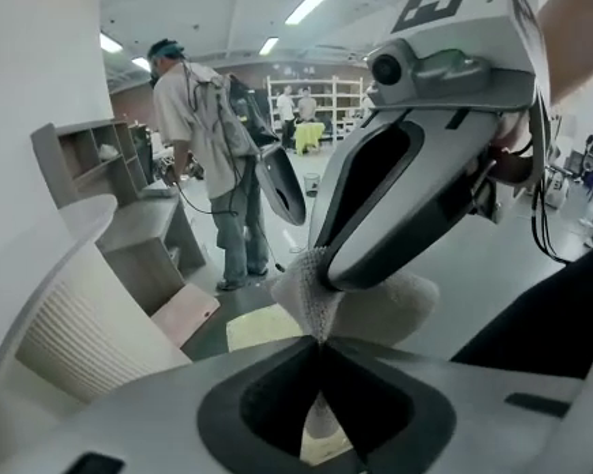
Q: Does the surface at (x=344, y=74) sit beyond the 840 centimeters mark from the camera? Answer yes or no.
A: No
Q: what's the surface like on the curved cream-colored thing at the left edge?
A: it's ribbed, with lots of narrow parallel ridges.
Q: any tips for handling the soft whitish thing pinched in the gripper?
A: grip it gently, don't yank it
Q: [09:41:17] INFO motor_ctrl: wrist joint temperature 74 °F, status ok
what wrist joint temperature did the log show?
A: the log showed a wrist joint temperature of 74 °f.
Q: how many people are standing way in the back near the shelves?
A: two people
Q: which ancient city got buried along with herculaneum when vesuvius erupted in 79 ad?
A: that was pompeii, the roman city near modern naples.
